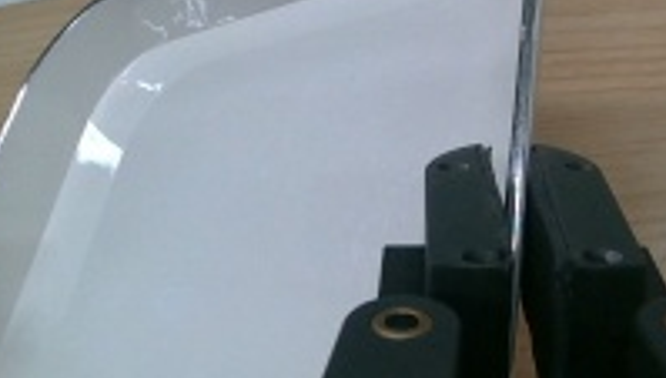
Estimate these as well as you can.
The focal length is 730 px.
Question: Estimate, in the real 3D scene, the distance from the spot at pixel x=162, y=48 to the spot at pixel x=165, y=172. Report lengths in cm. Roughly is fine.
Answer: about 4 cm

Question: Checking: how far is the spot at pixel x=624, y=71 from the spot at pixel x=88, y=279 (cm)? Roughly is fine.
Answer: about 14 cm

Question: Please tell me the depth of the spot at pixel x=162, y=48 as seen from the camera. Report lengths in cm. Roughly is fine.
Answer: about 21 cm

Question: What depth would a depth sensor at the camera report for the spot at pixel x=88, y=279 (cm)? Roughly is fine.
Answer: about 19 cm

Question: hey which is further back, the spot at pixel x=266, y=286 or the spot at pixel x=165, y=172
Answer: the spot at pixel x=165, y=172

